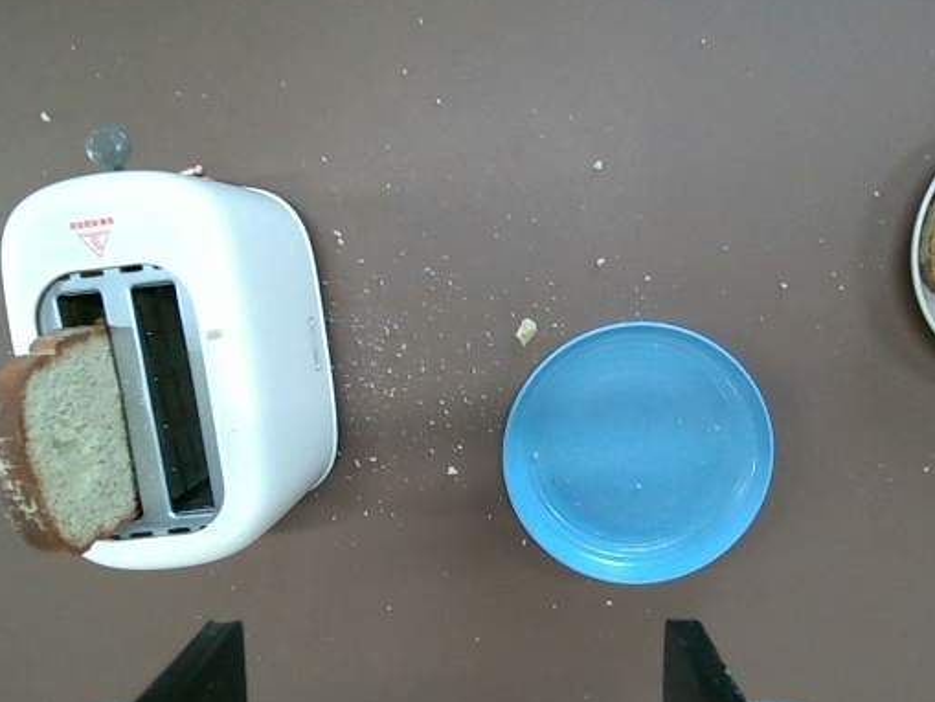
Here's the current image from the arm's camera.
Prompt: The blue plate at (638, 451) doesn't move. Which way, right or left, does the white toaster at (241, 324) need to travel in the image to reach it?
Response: right

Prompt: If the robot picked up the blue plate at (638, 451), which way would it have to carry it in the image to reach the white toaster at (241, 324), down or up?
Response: up

